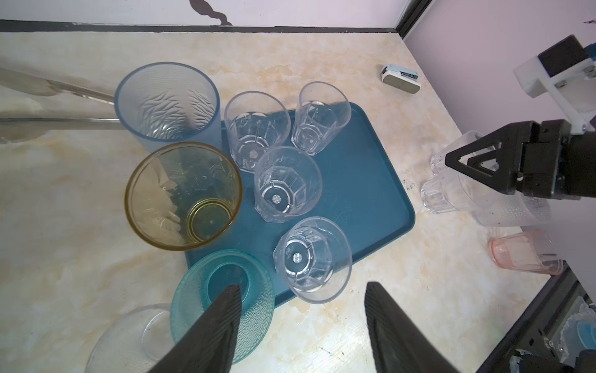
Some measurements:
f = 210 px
[request] With respect to the gripper, is the teal-blue tray near 364,194 located on the left or on the right?
[reply] right
[request] How far forward is the teal-blue tray near 364,194, measured from the fingertips along where the gripper points?
[reply] 27.1 cm
